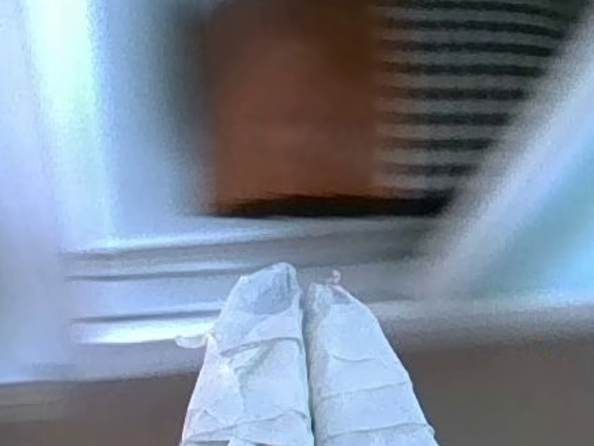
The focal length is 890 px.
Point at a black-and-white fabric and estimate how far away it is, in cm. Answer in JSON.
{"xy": [499, 40], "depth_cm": 78.6}
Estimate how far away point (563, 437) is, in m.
0.882
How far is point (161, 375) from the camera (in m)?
0.853
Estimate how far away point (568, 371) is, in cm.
90.8
